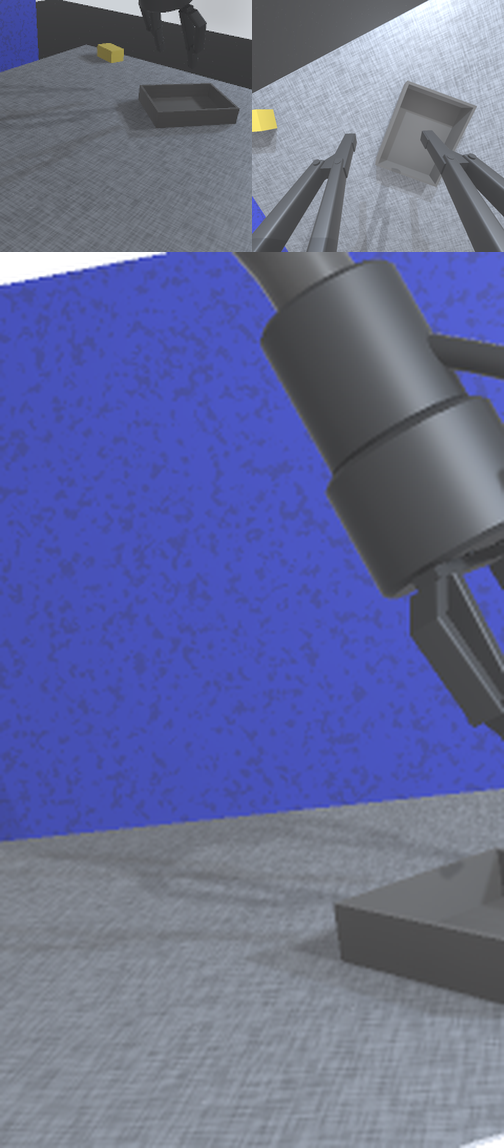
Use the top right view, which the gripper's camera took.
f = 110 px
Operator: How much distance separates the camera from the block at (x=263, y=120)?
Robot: About 17.4 centimetres.
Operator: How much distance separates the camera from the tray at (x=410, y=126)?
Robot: About 18.1 centimetres.
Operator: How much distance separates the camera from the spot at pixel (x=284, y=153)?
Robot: About 20.3 centimetres.
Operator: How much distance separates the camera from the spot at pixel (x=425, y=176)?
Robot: About 18.6 centimetres.
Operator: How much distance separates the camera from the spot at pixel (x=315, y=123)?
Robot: About 19.1 centimetres.
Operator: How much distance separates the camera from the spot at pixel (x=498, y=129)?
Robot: About 17.8 centimetres.
